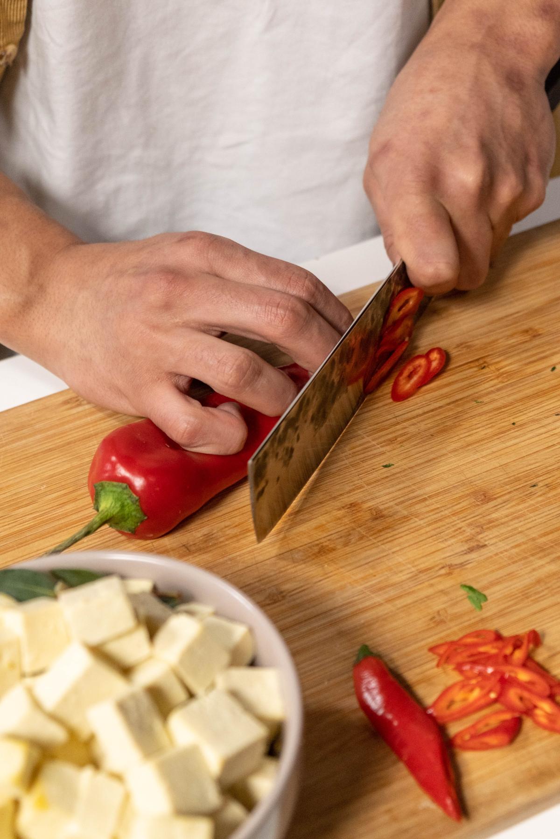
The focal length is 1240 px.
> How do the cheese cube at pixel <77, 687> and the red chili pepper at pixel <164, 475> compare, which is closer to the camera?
the cheese cube
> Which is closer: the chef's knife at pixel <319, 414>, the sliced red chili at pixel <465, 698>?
the sliced red chili
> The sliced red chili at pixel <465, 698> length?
0.032m
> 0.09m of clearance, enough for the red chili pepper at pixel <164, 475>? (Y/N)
Y
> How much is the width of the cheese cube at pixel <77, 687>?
0.021m
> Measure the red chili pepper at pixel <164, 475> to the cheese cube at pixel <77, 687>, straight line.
0.164m
